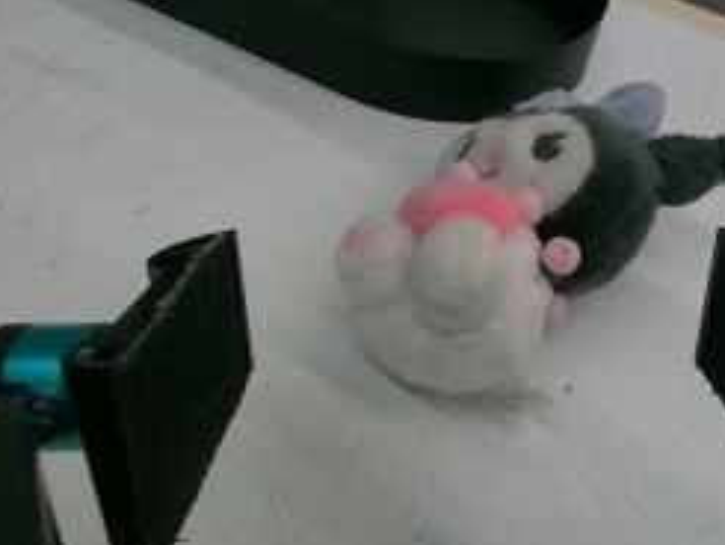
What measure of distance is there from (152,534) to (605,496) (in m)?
0.125

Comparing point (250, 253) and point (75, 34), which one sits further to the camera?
point (75, 34)

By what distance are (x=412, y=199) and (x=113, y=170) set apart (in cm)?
12.2

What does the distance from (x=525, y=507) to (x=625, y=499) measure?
2.8 cm

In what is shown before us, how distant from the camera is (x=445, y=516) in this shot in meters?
0.156

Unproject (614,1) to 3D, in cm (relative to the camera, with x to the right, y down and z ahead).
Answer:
(13.9, -15.0, 35.0)

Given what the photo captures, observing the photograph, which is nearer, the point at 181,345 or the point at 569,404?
the point at 181,345

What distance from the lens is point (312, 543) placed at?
151mm

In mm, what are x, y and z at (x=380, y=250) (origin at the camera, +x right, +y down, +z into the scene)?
(5, -5, 157)

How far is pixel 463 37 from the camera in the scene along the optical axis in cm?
31.1

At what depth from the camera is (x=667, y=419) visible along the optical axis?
0.177 meters

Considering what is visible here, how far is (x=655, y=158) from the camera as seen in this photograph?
0.179 meters

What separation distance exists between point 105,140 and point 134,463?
197 mm

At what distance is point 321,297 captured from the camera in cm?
20.1

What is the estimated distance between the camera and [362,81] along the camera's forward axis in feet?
0.864

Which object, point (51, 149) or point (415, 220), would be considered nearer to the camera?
point (415, 220)

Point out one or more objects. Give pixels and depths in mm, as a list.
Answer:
- plush toy [507,253]: 149 mm

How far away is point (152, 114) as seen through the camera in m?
0.257
